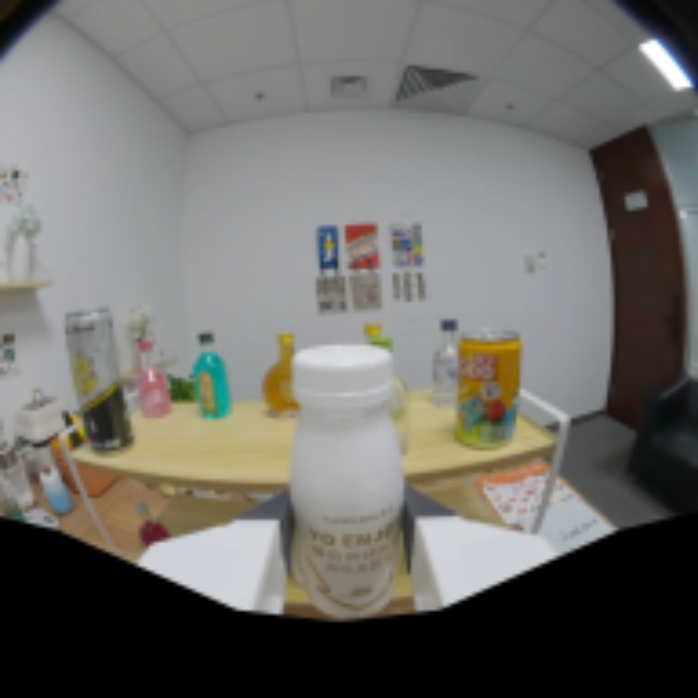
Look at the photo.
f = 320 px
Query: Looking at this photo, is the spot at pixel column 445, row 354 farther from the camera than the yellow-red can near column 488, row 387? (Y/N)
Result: Y
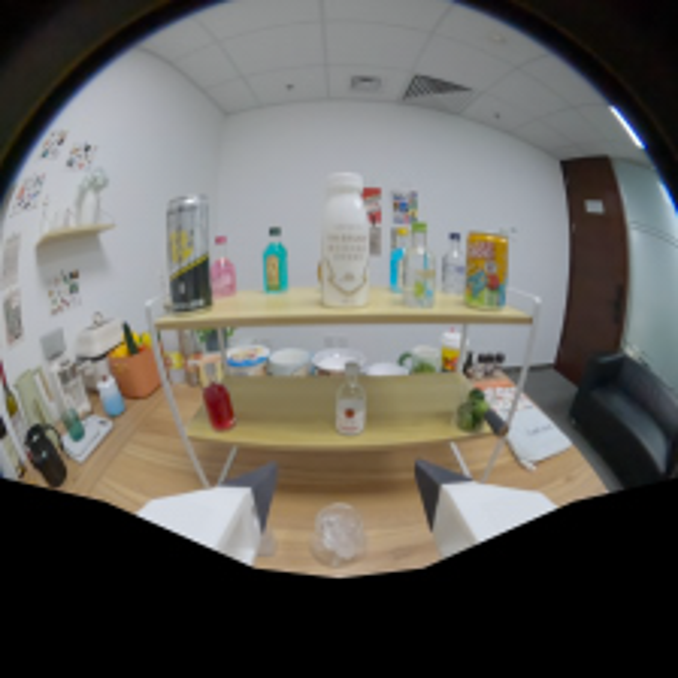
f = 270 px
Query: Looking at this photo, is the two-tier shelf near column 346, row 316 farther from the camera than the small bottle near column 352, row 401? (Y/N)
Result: N
